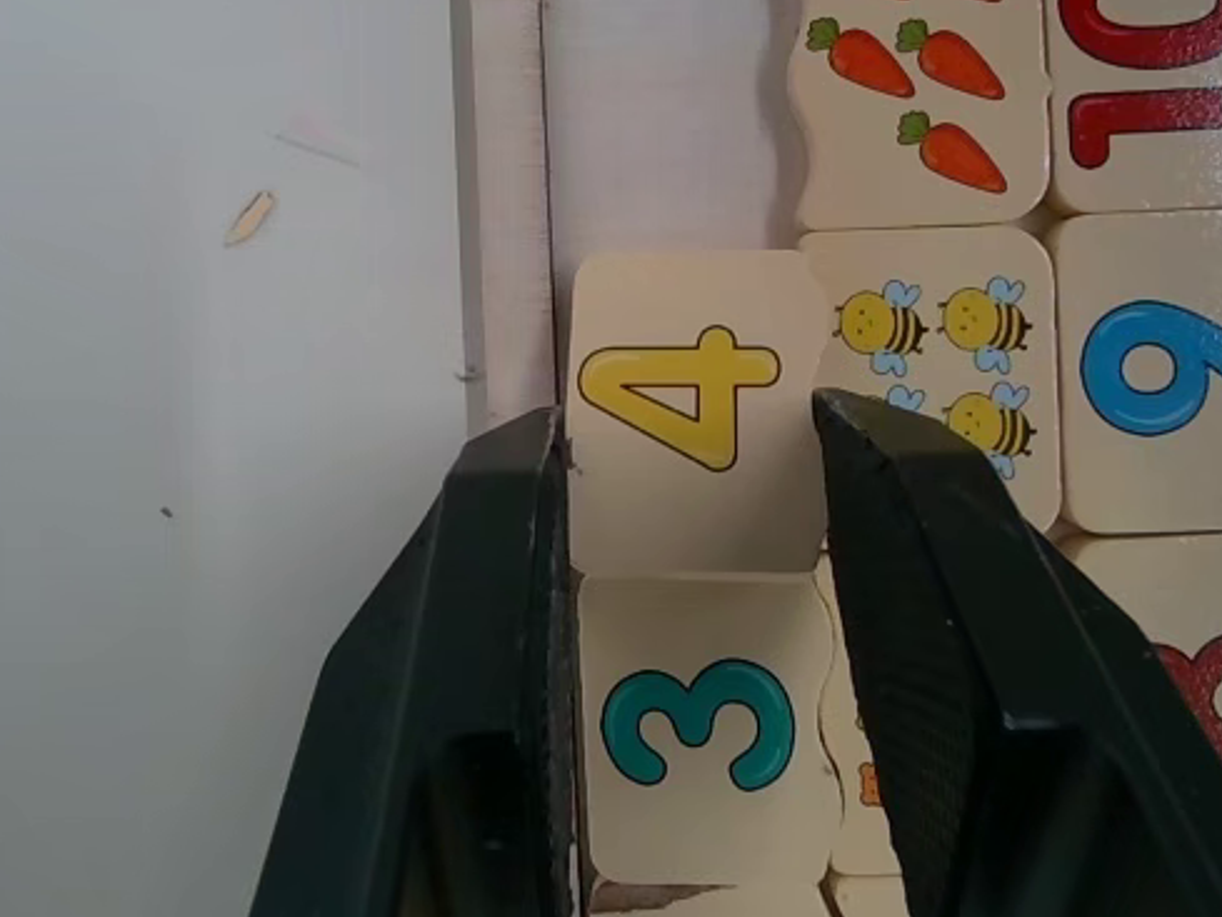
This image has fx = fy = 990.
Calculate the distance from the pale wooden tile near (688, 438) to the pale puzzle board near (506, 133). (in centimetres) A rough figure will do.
4 centimetres
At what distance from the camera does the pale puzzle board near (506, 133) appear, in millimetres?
117 millimetres
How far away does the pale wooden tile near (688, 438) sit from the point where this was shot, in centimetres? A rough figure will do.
10 centimetres
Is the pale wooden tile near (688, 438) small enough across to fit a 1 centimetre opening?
No
